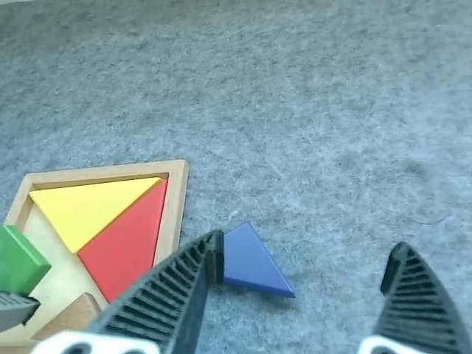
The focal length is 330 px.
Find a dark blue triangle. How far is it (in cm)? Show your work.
Pixel: (251, 262)
Endpoints: (230, 283), (271, 257)
Apparent span = √((271 - 230)² + (283 - 257)²) = 49 px
True span ≈ 2.5 cm
Depth = focal length · true span / apparent span = 330 · 2.5 / 49 = 16.8 cm
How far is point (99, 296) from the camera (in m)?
0.19
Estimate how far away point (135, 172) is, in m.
0.22
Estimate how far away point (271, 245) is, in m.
0.18
